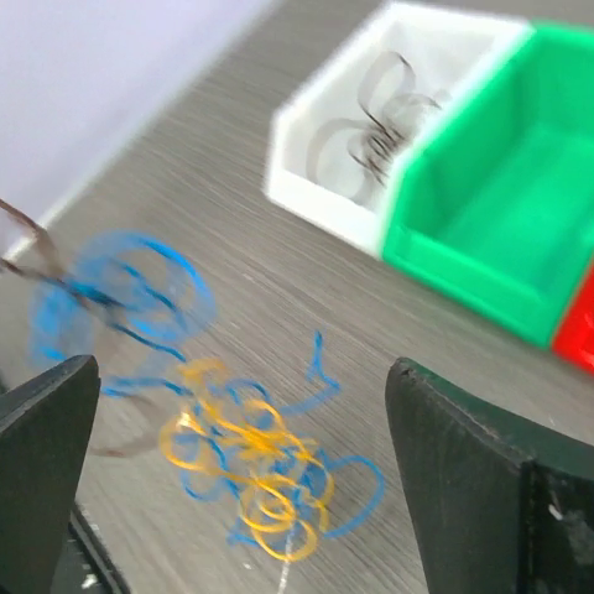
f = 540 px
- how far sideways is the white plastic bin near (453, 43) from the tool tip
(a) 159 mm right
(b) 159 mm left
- a
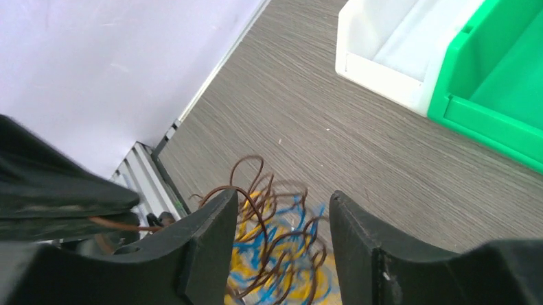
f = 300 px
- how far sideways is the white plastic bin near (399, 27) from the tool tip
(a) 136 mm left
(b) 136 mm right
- b
